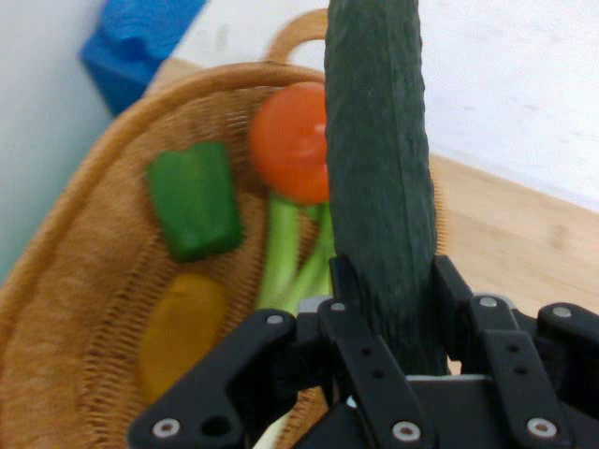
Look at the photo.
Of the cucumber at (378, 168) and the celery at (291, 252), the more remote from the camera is the celery.
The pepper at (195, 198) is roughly 60 millimeters across.
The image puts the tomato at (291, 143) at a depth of 398 millimeters.
